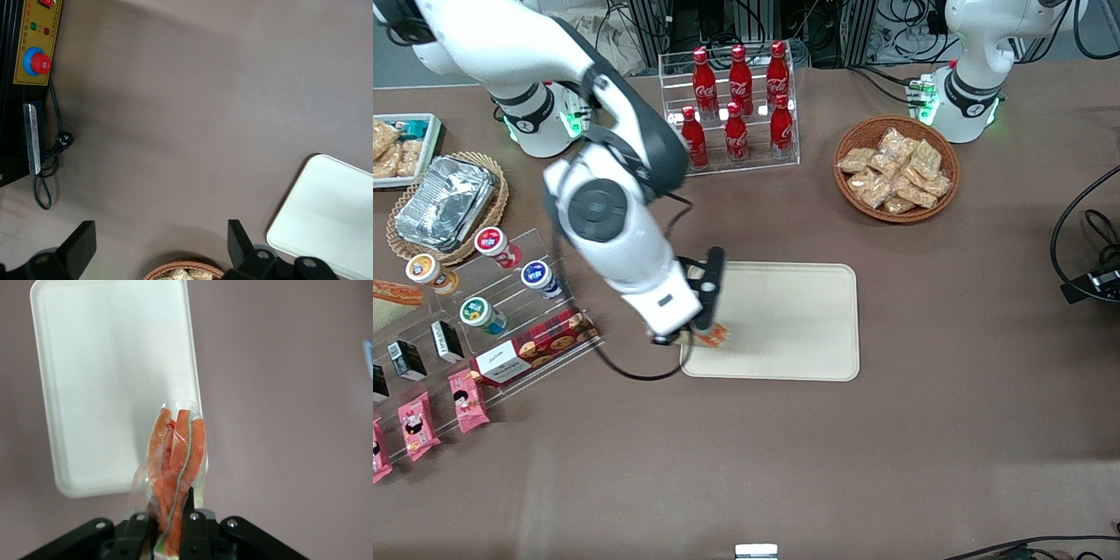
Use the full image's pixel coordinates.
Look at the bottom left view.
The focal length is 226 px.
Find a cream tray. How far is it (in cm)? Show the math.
Position in the image: (110, 367)
Edges: (43, 390), (197, 372)
Size in the image = sqrt((197 - 43)^2 + (390 - 372)^2) = 155 px
Real size: about 26.6 cm
Distance = focal length * real size / size in the image = 226 * 26.6 / 155 = 38.8 cm
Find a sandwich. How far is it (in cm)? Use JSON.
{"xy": [174, 455], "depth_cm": 15.3}
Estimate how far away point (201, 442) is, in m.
0.157
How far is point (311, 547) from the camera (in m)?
0.406
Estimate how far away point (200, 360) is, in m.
0.390
